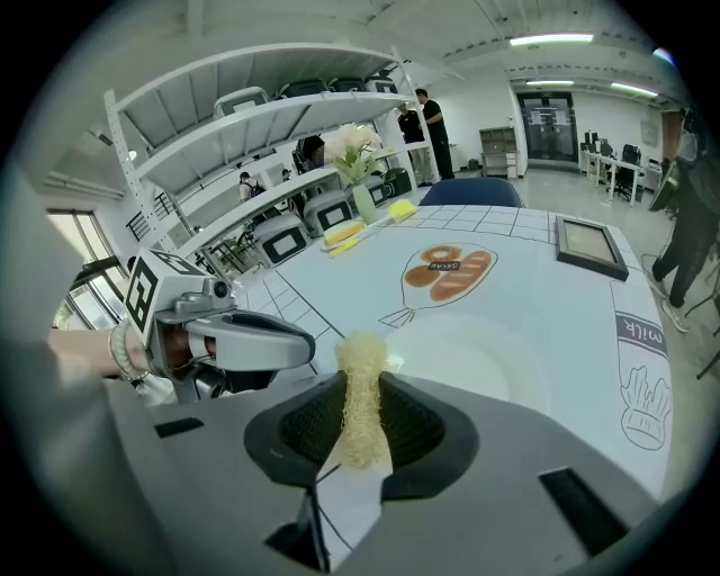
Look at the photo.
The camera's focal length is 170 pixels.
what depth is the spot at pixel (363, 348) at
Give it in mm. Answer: ~109 mm
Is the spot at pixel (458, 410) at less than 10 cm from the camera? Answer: Yes
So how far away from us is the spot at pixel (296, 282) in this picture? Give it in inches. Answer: ~15.2 in
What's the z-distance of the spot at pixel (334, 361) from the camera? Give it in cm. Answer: ~18.3 cm
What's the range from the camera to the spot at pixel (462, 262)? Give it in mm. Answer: ~232 mm
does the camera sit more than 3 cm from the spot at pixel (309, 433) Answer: Yes
